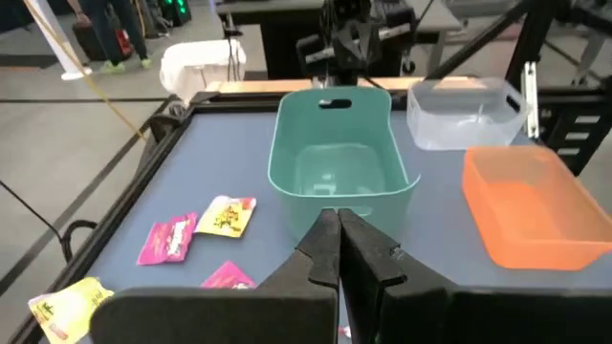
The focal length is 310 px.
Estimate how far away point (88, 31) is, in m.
3.65
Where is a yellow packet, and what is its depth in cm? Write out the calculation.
Location: (224, 221)
Edge pixels: (204, 212), (249, 218)
Span in pixels = √((249 - 204)² + (218 - 212)²) = 45 px
Real span ≈ 7.5 cm
Depth = focal length × real span / span in pixels = 310 × 7.5 / 45 = 51.7 cm
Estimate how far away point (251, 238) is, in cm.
46.5
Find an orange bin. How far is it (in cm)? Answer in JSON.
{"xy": [542, 221], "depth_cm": 44.6}
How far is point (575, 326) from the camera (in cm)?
3.5
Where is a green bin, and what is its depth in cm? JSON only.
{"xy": [337, 170], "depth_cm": 56.5}
